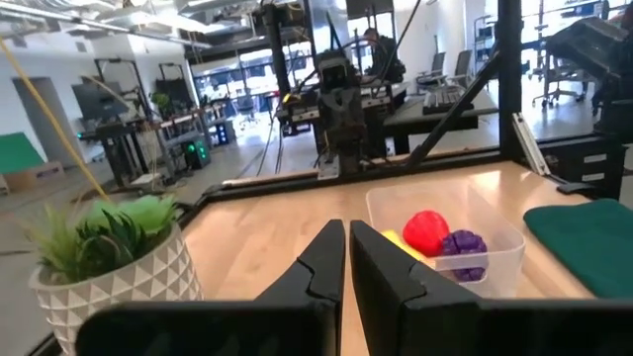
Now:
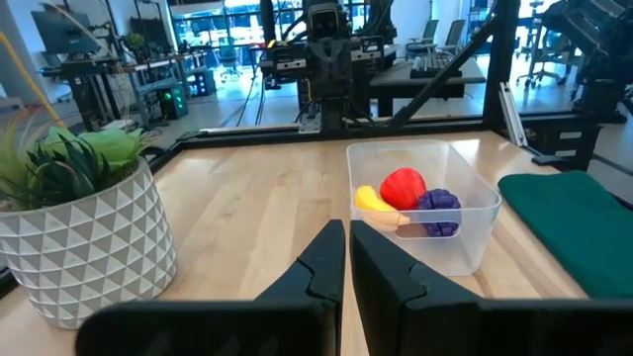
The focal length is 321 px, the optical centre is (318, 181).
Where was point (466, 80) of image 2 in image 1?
[479, 112]
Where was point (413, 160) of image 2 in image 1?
[434, 201]
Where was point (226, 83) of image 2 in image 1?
[244, 130]
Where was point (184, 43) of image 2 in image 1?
[204, 97]
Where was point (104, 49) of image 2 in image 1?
[133, 111]
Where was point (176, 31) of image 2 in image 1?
[197, 87]
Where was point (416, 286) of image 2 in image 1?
on the gripper
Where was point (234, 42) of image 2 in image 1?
[251, 91]
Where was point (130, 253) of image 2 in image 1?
hidden
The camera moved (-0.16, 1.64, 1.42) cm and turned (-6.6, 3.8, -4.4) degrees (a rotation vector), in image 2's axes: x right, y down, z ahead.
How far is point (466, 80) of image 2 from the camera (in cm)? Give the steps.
Match in image 1: (479, 112)
Lens distortion: small
Corrected for the turn = (479, 112) rotated by (6.6, -3.8, 4.4) degrees = (464, 87)
Disparity in y = 87 - 80 = 7 px, too small to triangulate
Estimated depth ≈ 96.5 cm
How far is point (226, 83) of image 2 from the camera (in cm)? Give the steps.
Match in image 1: (244, 130)
Lens distortion: small
Corrected for the turn = (244, 130) rotated by (6.6, -3.8, 4.4) degrees = (225, 83)
Disparity in x = 225 - 226 = -1 px, too small to triangulate
Estimated depth ≈ 461.1 cm
